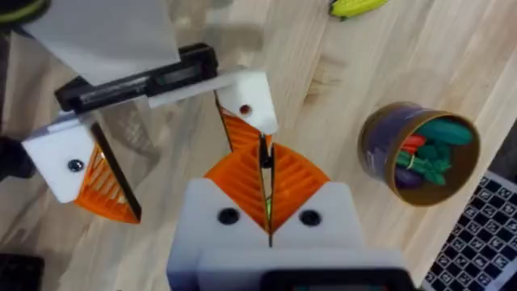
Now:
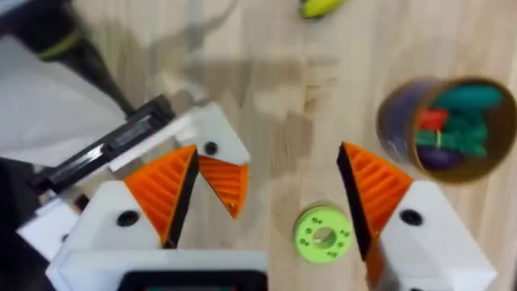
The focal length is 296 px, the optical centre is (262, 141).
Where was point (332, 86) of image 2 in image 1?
[334, 86]
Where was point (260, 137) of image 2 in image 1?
hidden
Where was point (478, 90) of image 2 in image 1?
[457, 128]
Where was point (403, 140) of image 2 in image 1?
[385, 155]
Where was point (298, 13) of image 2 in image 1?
[327, 8]
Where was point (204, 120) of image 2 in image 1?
[247, 84]
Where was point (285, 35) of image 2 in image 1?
[309, 25]
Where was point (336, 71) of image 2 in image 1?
[342, 74]
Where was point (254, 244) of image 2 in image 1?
hidden
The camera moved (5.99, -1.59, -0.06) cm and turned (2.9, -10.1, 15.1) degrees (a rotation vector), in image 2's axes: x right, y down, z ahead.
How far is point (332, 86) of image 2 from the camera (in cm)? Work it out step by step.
In image 1: (334, 86)
Lens distortion: small
Without the rotation = (334, 86) rotated by (-2.9, 10.1, -15.1) degrees = (375, 74)
Shift in x = 375 - 332 = 43 px
Pixels from centre = 375 - 262 = 113 px
Depth = (focal length × move right - pixels from centre × move ahead) / shift = (296 × 5.99 - 113 × (-0.06)) / 43 = (1773.04 - (-6.78)) / 43 = 1779.82 / 43 = 41.4 cm
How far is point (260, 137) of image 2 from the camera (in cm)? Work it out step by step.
In image 1: hidden, so can't triangulate
Depth by eye ≈ 41.7 cm
